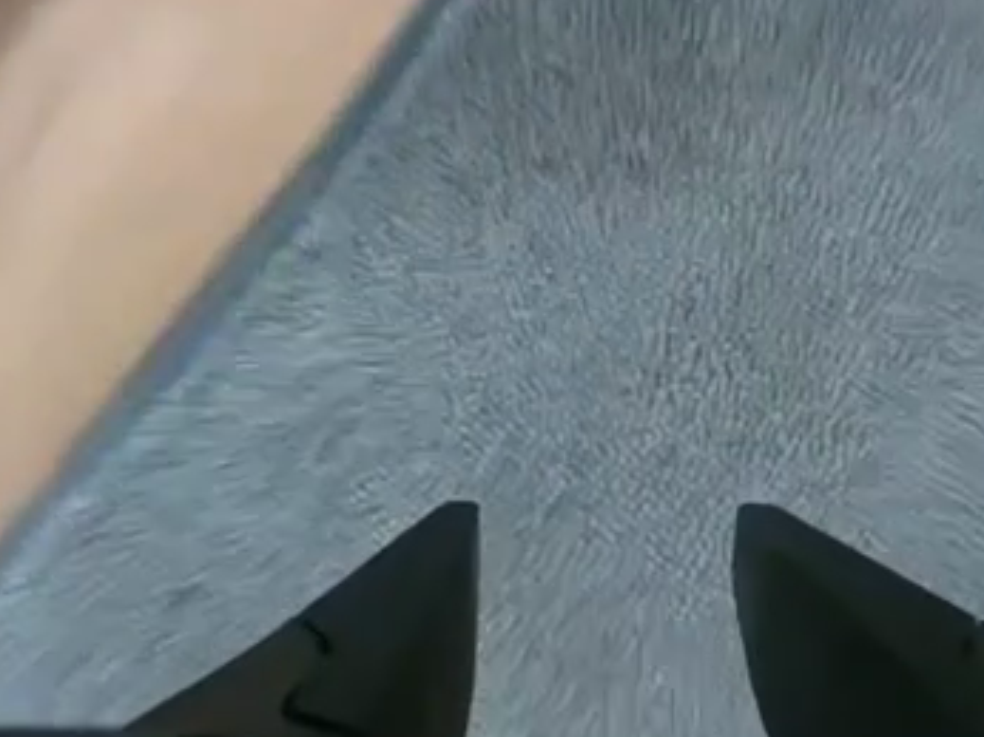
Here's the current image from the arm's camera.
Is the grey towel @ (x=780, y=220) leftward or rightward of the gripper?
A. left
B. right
B
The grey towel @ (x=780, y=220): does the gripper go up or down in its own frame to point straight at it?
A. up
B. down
A
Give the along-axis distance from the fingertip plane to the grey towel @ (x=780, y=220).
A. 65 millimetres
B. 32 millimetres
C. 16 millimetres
A
